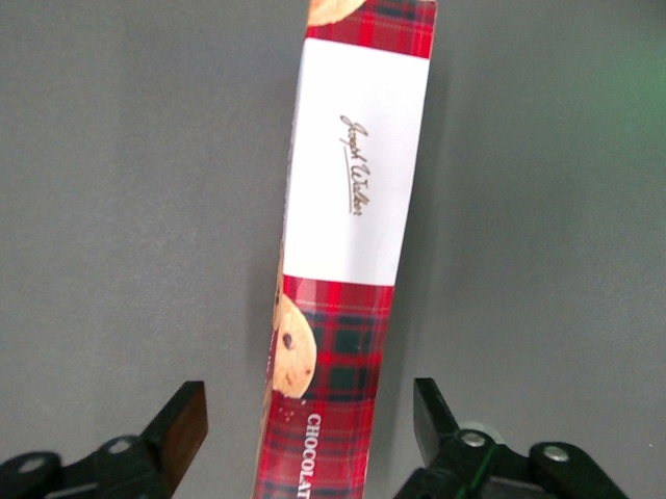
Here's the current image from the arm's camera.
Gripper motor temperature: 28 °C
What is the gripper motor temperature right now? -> The gripper motor temperature is 28 °C.
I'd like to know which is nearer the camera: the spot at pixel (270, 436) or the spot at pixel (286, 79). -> The spot at pixel (270, 436).
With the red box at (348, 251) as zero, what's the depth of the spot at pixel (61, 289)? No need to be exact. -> 83mm.
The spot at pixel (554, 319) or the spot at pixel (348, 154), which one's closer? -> The spot at pixel (348, 154).
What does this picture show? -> A long red tartan box with cookies pictured on it lies on a plain grey surface, with two black gripper fingers at the bottom of the view.
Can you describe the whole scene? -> A narrow box with a red and dark tartan pattern, a white panel with a signature-style name, and pictures of chocolate chip cookies lies on a grey surface. Two black gripper fingers reach in from the bottom left and bottom right corners. Nothing else is on the surface in view.
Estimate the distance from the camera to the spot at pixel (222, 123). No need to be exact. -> 198mm.
